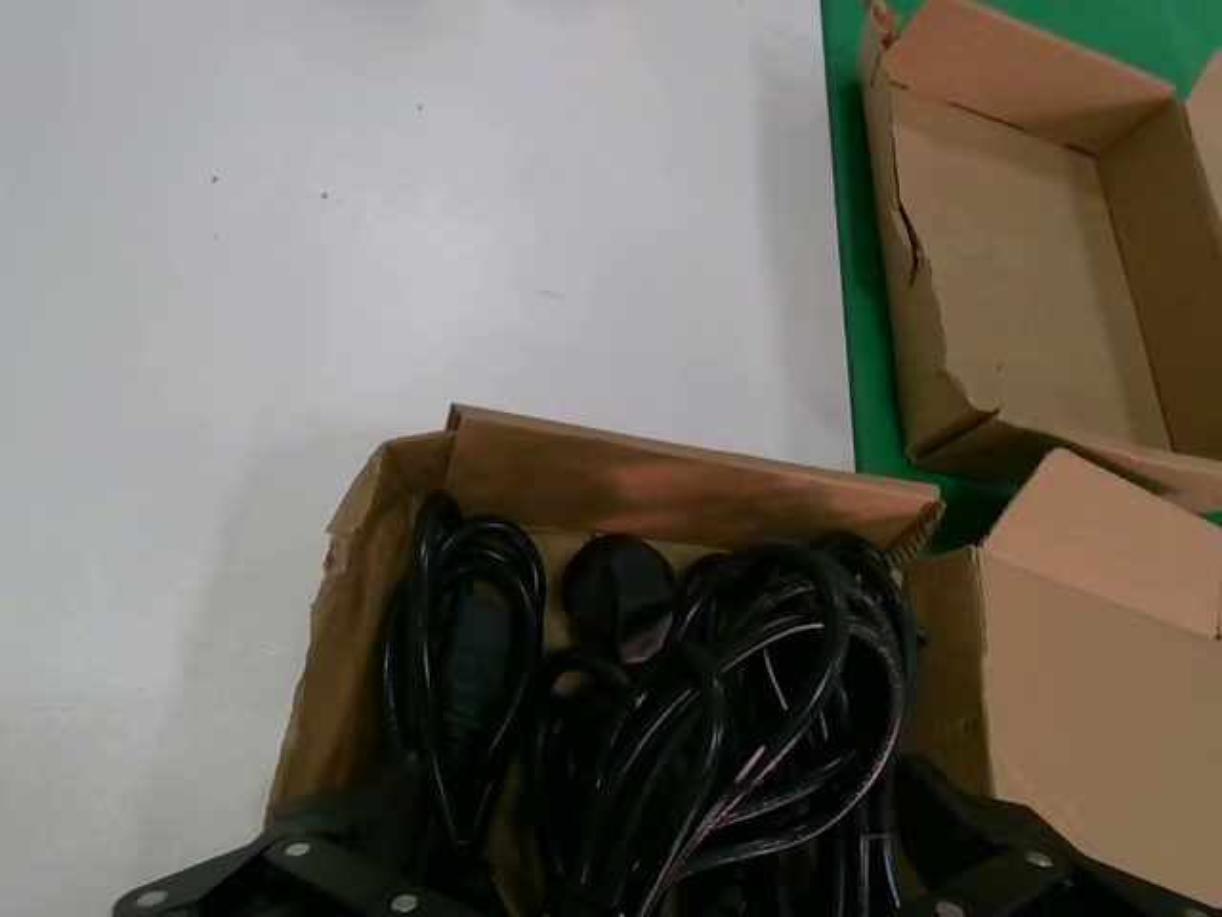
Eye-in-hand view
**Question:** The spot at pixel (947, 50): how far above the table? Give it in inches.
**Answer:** approximately 1.4 in

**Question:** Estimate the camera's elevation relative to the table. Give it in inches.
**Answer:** approximately 10.0 in

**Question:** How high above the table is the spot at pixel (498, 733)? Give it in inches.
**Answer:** approximately 0.6 in

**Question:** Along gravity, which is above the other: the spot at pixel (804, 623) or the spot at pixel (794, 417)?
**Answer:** the spot at pixel (804, 623)

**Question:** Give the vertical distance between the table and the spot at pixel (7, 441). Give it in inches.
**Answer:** approximately 0.0 in

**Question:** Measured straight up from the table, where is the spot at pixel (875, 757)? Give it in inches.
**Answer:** approximately 2.2 in

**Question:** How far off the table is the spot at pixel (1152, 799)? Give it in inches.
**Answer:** approximately 1.1 in

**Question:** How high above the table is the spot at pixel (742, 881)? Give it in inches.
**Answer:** approximately 1.1 in

